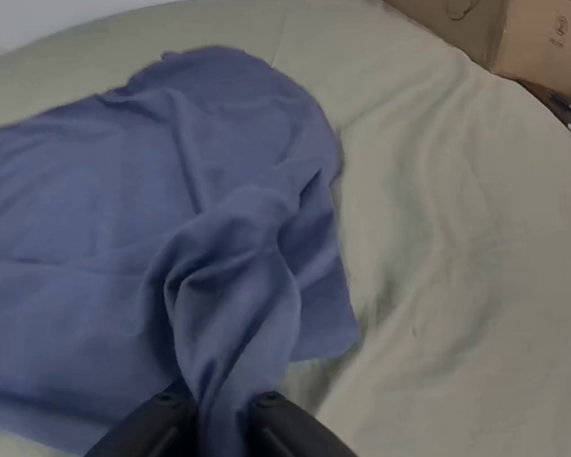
A string stretched from the surface at 439,396 to the surface at 2,134 would measure 0.486 metres.
Of the surface at 439,396 and the surface at 140,3, the camera is closer to the surface at 439,396.
The estimated depth of the surface at 2,134 from the camera is 0.270 metres.
With the surface at 325,311 set to zero depth, the surface at 14,211 sits at 0.037 metres.
The nearer to the camera, of the surface at 73,339 and the surface at 271,113, is the surface at 73,339.
